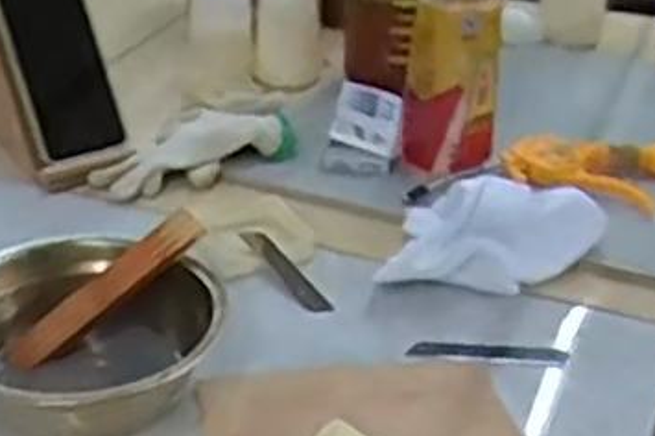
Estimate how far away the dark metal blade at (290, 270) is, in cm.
79.1
